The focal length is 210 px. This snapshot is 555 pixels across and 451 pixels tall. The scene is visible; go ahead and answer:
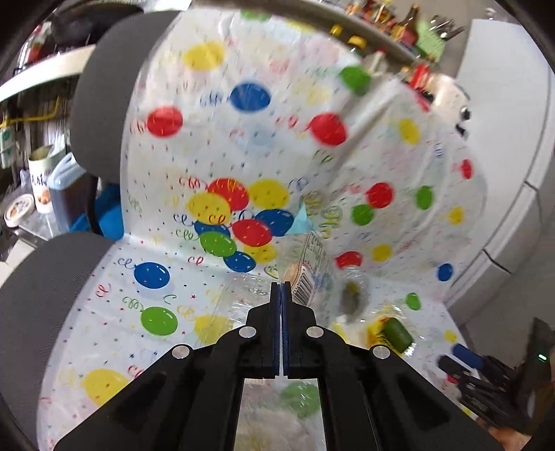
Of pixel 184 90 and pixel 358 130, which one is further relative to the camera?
pixel 358 130

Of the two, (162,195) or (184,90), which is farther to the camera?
(162,195)

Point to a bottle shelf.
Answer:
(398, 27)

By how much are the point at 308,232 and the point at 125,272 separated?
0.234 m

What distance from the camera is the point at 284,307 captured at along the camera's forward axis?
9.8 centimetres

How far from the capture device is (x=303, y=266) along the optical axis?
151 millimetres

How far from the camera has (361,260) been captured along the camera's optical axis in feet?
1.144

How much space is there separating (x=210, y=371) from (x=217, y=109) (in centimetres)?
23.5

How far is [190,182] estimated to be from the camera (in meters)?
0.235

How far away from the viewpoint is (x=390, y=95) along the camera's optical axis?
21.9cm

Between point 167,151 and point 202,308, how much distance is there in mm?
189

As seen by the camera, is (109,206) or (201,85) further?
(109,206)

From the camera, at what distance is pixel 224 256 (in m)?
0.301

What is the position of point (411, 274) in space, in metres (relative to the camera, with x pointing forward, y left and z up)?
(0.377, -0.272, -0.079)

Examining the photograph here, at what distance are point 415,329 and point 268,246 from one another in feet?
1.017

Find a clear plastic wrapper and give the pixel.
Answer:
[307,267]

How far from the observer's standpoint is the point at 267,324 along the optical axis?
0.086 meters

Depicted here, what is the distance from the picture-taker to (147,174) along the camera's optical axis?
0.740 ft

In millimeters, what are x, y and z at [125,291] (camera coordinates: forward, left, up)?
(201, 185, -67)

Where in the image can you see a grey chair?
[41,295]
